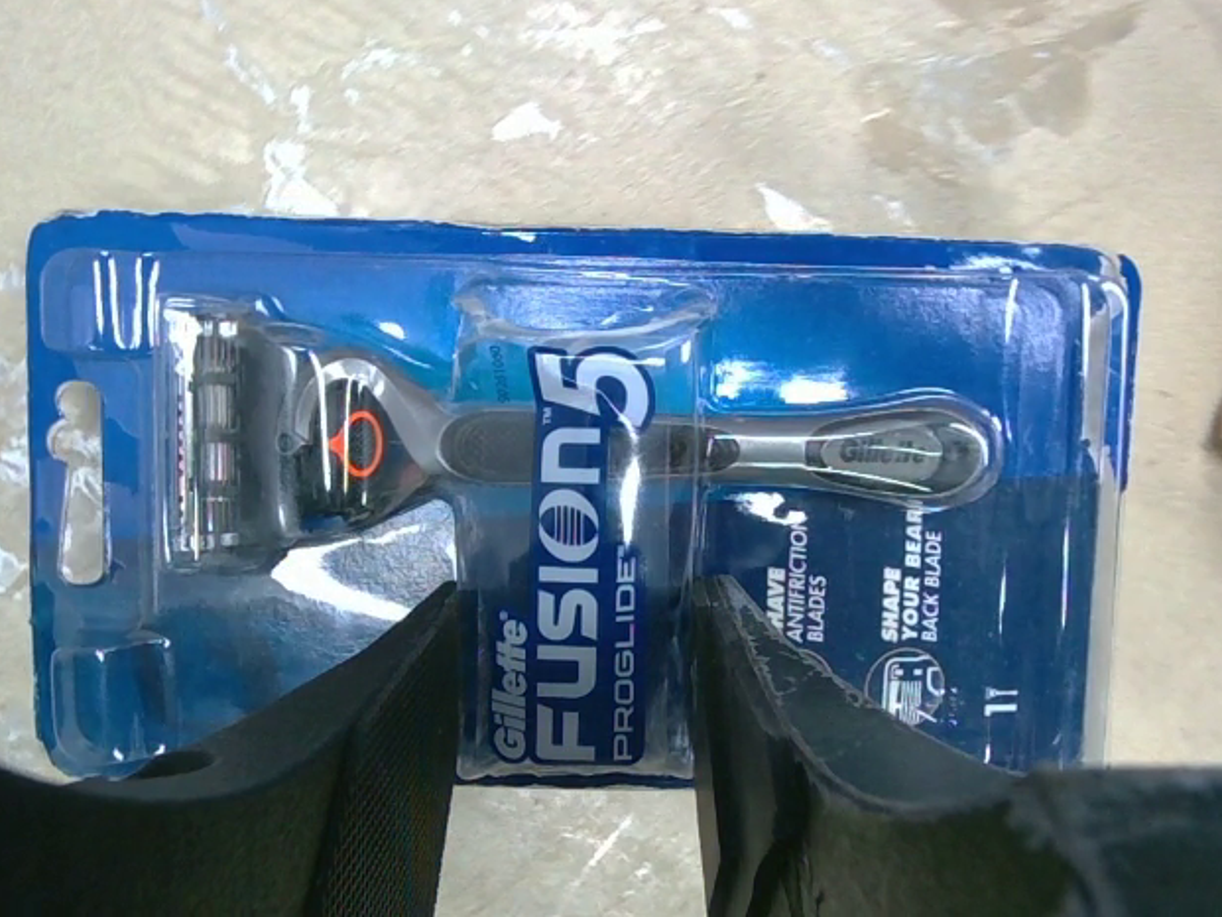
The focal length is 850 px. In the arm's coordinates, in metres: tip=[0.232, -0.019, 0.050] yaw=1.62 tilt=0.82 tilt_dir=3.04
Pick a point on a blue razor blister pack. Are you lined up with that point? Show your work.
Blue razor blister pack: at (365, 410)
Spot straight below the gripper: (591, 590)
Error right in the picture: about -0.039 m
Error up in the picture: about 0.031 m
Picture right, in the arm's axes = (cos(yaw), sin(yaw)) = (cos(1.62), sin(1.62)) = (-0.049, 0.999)
Picture up, in the arm's axes = (-sin(yaw), cos(yaw)) = (-0.999, -0.049)
Move = error right * picture right + error up * picture up = -0.039 * (-0.049, 0.999) + 0.031 * (-0.999, -0.049) = (-0.029, -0.040) m
New position = tip + move = (0.232, -0.019) + (-0.029, -0.040) = (0.203, -0.059) m
Distance to move = sqrt((-0.029)^2 + (-0.040)^2) = 0.049 m
Lined up (within 0.02 m)? 0.049 >= 0.02, so no
